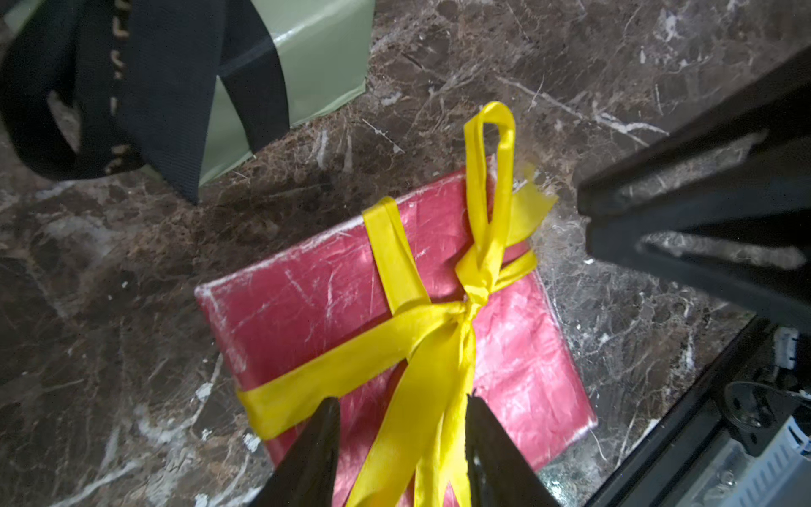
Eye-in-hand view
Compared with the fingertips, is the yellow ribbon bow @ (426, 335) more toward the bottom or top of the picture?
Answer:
The yellow ribbon bow @ (426, 335) is nearer the top of the picture than the fingertips.
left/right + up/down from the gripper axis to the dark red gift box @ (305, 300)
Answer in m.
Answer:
The sideways and vertical offset from the gripper's axis to the dark red gift box @ (305, 300) is 0.036 m left and 0.026 m up.
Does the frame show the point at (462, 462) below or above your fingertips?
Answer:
In the frame, the point at (462, 462) is below the fingertips.
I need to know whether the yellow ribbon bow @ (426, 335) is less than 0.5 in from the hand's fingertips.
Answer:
no
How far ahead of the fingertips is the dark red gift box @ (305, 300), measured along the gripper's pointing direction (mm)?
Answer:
The gripper's remaining advance to be level with the dark red gift box @ (305, 300) is 24 mm.
